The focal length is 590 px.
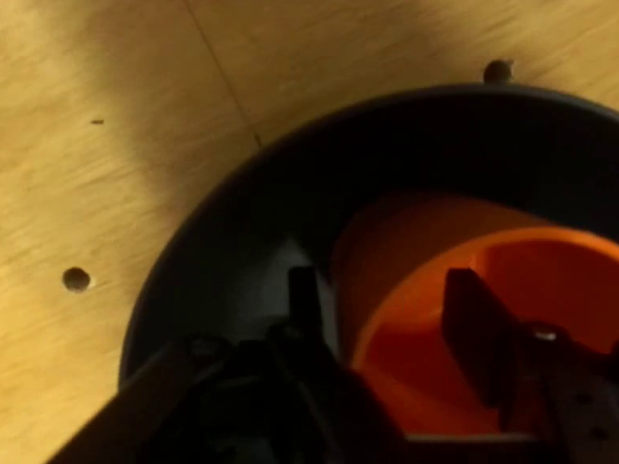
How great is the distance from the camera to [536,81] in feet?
0.657

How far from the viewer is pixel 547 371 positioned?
107mm

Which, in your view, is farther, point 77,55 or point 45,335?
point 45,335

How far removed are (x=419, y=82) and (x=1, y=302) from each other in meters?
0.163

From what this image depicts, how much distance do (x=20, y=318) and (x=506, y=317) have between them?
16.4 cm

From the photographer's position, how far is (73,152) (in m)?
0.188

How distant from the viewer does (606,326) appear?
0.160 metres

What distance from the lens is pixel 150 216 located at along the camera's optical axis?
19.9 cm

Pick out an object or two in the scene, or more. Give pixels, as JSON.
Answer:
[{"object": "bowl", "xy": [484, 146]}, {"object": "cup", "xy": [555, 286]}]

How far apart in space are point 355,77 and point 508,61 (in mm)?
50

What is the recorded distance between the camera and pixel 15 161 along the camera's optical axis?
187mm

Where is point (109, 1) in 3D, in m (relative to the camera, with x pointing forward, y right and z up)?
(0.175, -0.060, 0.069)

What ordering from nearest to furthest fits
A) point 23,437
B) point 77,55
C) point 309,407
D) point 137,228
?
point 309,407
point 77,55
point 137,228
point 23,437

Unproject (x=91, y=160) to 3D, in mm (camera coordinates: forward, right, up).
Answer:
(190, -72, 23)

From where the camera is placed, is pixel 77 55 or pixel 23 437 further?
pixel 23 437

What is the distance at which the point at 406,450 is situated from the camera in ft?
0.274

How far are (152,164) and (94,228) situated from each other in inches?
1.21

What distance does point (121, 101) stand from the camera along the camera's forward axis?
185mm
